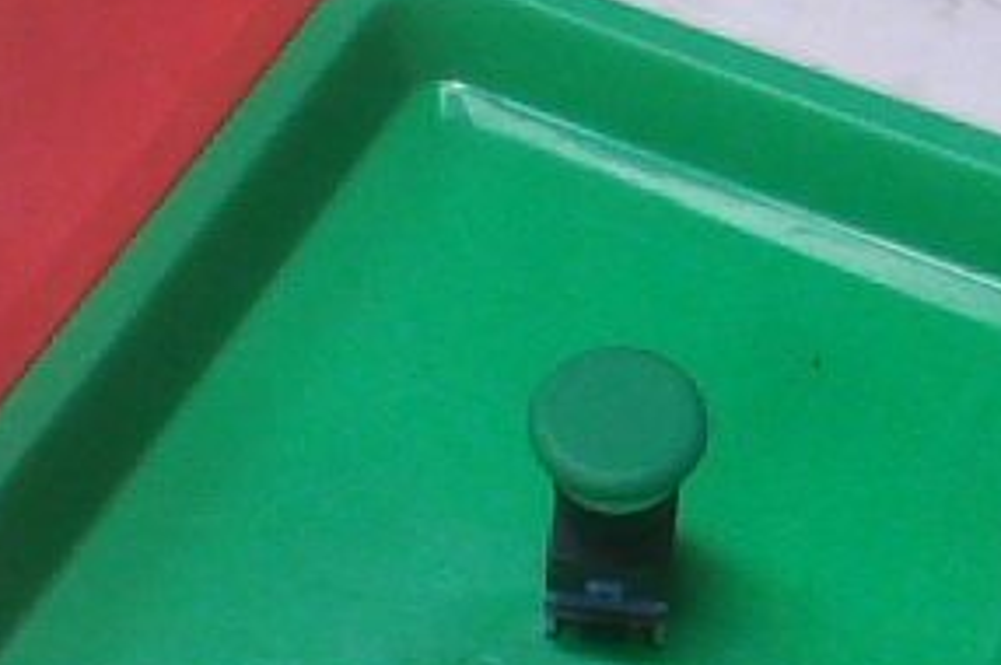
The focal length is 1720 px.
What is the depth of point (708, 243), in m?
0.479
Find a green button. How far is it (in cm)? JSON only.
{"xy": [621, 418], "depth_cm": 35.8}
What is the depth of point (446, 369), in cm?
45.6
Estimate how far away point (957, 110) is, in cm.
50.7
